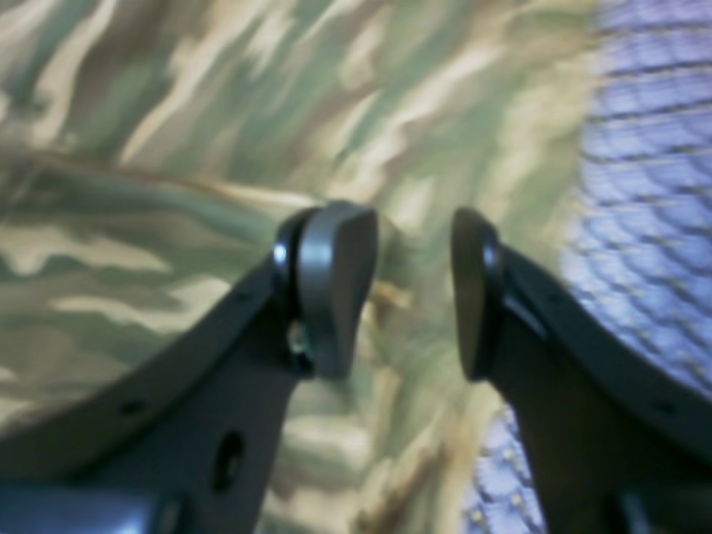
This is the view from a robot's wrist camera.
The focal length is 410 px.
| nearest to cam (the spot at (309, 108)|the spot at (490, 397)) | the spot at (309, 108) |
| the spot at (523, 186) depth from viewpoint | 8.3 inches |
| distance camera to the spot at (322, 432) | 8.2 inches |
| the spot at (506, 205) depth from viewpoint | 8.4 inches |
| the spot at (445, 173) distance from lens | 8.3 inches |
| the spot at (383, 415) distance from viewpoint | 8.7 inches |
